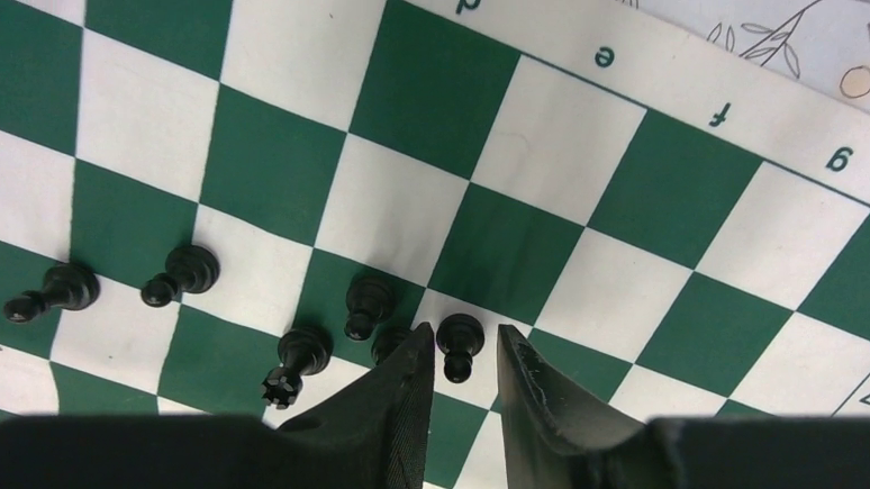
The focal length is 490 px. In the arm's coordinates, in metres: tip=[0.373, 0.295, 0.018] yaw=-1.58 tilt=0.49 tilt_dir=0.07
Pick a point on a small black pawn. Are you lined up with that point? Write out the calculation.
Small black pawn: pixel (459, 338)
Where the gripper would land: (467, 324)
Offset right in the image ≈ -0.002 m
Offset up in the image ≈ -0.004 m
Image right, in the arm's axes = (cos(yaw), sin(yaw)) = (cos(-1.58), sin(-1.58)) = (-0.009, -1.000)
Image up, in the arm's axes = (-sin(yaw), cos(yaw)) = (1.000, -0.009)
Move = offset right · image right + offset up · image up = -0.002 · (-0.009, -1.000) + (-0.004) · (1.000, -0.009) = (-0.004, 0.002) m
Target = tip + move = (0.373, 0.295) + (-0.004, 0.002) = (0.369, 0.297) m
Distance to move = √((-0.004)² + 0.002²) = 0.004 m
Lined up (within 0.02 m)? 0.004 < 0.02, so yes
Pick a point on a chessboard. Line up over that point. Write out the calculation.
Chessboard: pixel (591, 187)
Where the gripper would land: (467, 324)
Offset right in the image ≈ 0.037 m
Offset up in the image ≈ 0.042 m
Image right, in the arm's axes = (cos(yaw), sin(yaw)) = (cos(-1.58), sin(-1.58)) = (-0.009, -1.000)
Image up, in the arm's axes = (-sin(yaw), cos(yaw)) = (1.000, -0.009)
Move = offset right · image right + offset up · image up = 0.037 · (-0.009, -1.000) + 0.042 · (1.000, -0.009) = (0.042, -0.037) m
Target = tip + move = (0.373, 0.295) + (0.042, -0.037) = (0.415, 0.258) m
Distance to move = √(0.042² + (-0.037)²) = 0.056 m
Lined up before the move (within 0.02 m)? 0.056 ≥ 0.02, so no
